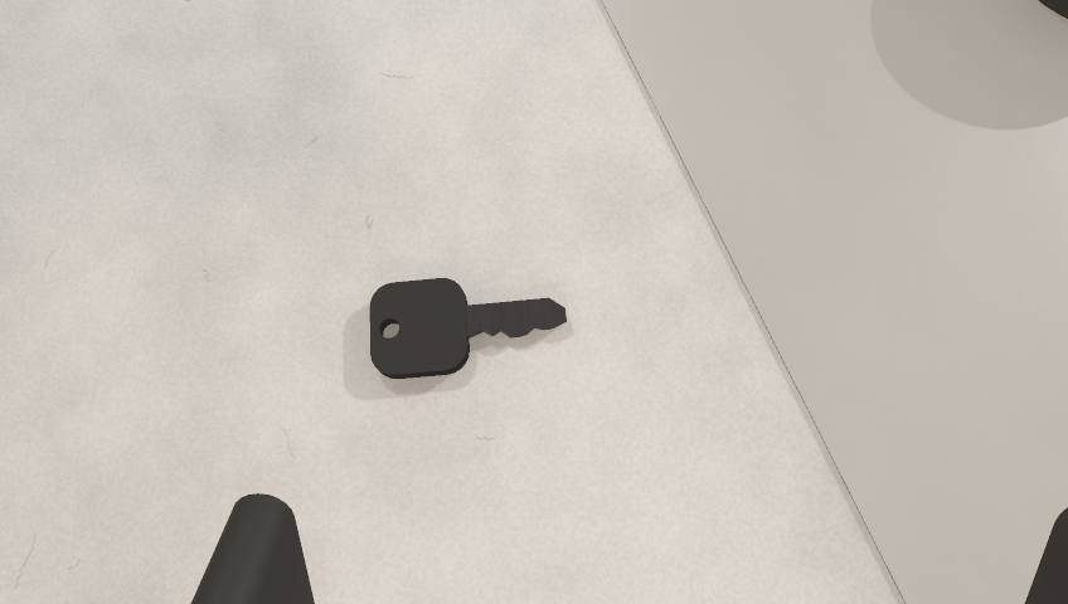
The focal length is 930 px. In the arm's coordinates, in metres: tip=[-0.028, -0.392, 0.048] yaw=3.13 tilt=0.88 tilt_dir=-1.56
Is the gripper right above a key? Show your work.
Key: at (443, 325)
Going straight down, the gripper lands at: (649, 578)
Error right in the picture ≈ -0.039 m
Error up in the picture ≈ 0.047 m
Picture right, in the arm's axes = (cos(yaw), sin(yaw)) = (cos(3.13), sin(3.13)) = (-1.000, 0.012)
Picture up, in the arm's axes = (-sin(yaw), cos(yaw)) = (-0.012, -1.000)
Move = error right · picture right + error up · picture up = -0.039 · (-1.000, 0.012) + 0.047 · (-0.012, -1.000) = (0.038, -0.047) m
New position = tip + move = (-0.028, -0.392) + (0.038, -0.047) = (0.010, -0.439) m
Distance to move = √(0.038² + (-0.047)²) = 0.060 m
Lined up (within 0.02 m)? 0.060 ≥ 0.02, so no
